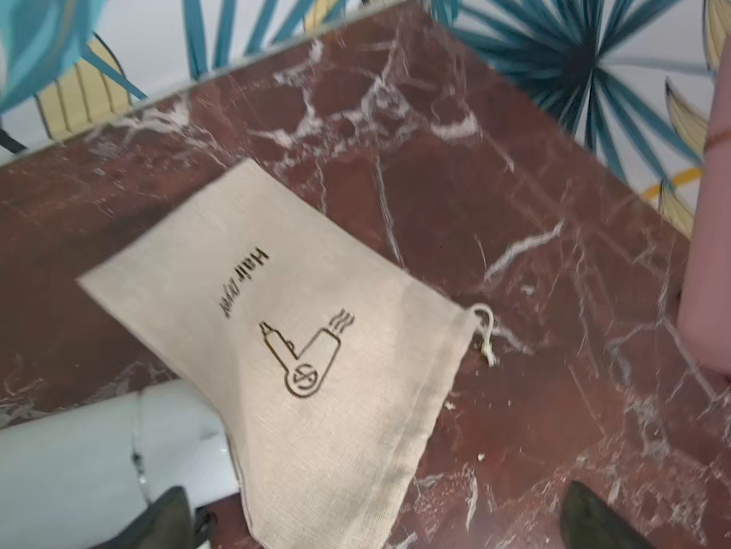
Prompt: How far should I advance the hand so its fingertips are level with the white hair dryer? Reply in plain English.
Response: About 6.0 centimeters, forward only.

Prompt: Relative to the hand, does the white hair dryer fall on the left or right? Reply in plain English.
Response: I'd say left.

